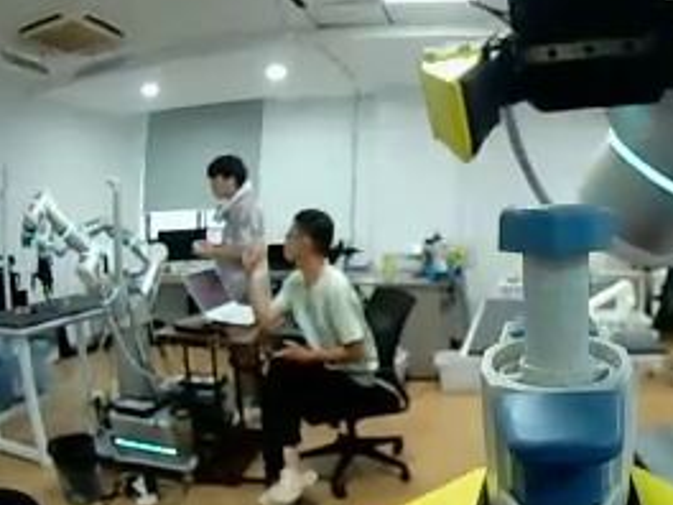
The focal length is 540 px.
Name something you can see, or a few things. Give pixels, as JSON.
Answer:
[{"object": "pipette", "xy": [554, 401]}]

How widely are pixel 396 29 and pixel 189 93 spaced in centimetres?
257.8

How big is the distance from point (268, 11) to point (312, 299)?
222.7cm

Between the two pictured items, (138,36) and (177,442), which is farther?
(138,36)

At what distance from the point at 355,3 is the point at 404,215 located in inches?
94.46

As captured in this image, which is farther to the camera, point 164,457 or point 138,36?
point 138,36

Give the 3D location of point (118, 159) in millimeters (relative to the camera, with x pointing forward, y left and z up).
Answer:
(6009, 2672, 1050)

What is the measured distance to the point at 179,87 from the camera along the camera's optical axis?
5.164 m

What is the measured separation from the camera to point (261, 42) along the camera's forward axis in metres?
3.980

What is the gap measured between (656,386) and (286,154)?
13.745 ft

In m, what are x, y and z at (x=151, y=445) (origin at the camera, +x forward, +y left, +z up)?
(2.480, 0.987, -0.892)

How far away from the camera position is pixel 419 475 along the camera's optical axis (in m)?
2.448

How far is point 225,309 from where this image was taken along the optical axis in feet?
8.824

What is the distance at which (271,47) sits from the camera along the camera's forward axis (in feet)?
13.283

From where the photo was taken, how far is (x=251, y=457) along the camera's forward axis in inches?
106.24

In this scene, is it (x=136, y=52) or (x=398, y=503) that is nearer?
(x=398, y=503)

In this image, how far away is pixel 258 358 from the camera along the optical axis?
2.960 m

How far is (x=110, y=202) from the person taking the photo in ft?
19.256
